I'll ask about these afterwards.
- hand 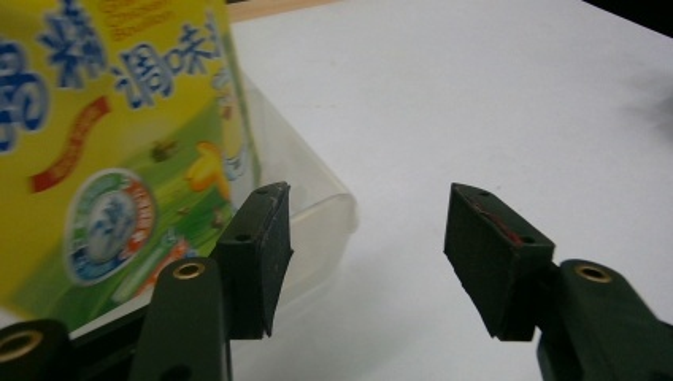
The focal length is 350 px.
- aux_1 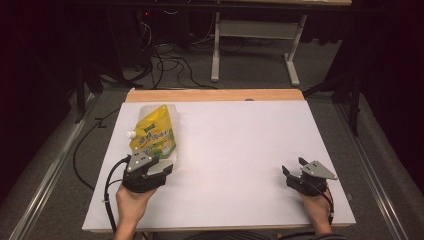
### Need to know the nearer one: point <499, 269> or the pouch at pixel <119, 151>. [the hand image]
Point <499, 269> is closer to the camera.

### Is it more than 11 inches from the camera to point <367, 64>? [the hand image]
Yep

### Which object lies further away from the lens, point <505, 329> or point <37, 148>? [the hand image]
That would be point <37, 148>.

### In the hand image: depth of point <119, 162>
It's about 4.9 inches away.

